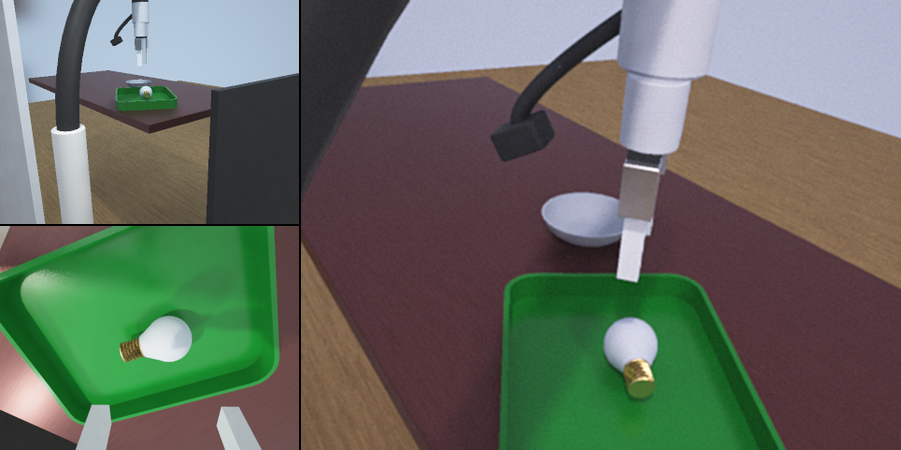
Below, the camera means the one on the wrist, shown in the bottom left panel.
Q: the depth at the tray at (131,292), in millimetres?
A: It's about 224 millimetres away.
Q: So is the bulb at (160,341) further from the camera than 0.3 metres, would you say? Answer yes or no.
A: No.
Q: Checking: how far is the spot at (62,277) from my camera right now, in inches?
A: 8.5 inches from the camera.
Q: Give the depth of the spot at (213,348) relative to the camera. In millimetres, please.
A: About 261 millimetres.
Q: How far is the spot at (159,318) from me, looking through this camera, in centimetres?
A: Roughly 21.3 centimetres.
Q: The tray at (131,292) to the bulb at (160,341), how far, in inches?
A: Looks like 2.8 inches.
